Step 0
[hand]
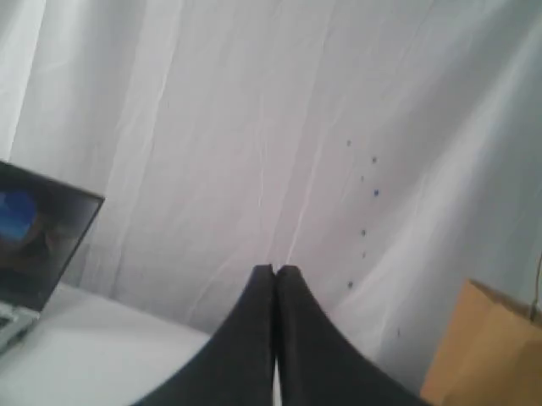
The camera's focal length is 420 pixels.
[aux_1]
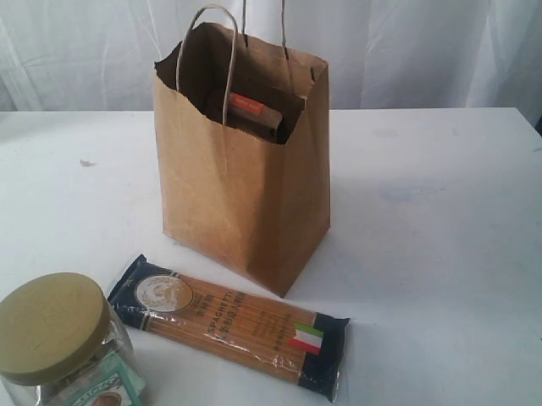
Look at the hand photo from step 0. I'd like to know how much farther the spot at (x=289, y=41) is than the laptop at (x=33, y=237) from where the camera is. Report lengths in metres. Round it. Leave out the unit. 0.17
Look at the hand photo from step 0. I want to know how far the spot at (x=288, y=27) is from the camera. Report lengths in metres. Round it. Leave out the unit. 0.80
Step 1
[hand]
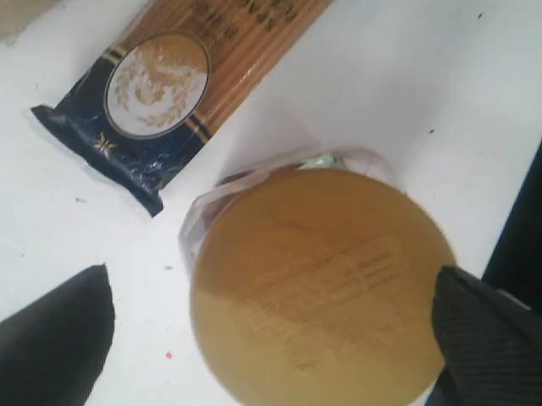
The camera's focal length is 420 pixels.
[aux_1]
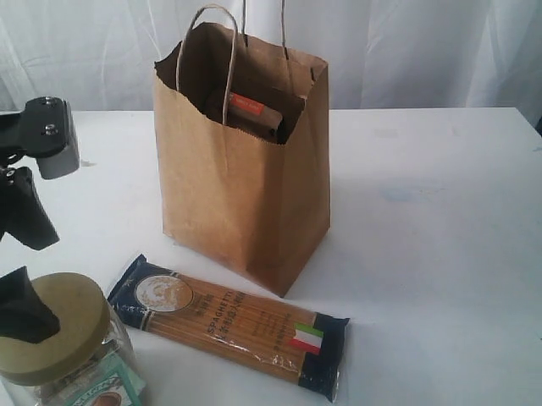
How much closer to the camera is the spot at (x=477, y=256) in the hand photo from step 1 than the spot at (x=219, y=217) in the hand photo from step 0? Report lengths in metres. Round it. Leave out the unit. 0.53
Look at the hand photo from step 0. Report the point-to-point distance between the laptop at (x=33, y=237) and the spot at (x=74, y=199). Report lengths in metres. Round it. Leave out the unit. 0.08
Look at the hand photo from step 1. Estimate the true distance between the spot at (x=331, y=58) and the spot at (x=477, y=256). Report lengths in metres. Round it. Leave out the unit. 0.17
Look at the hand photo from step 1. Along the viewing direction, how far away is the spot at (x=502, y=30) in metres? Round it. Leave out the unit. 0.29
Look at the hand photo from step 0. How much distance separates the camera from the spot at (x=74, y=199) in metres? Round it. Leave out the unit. 0.68
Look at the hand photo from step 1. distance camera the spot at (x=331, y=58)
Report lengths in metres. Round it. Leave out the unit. 0.29
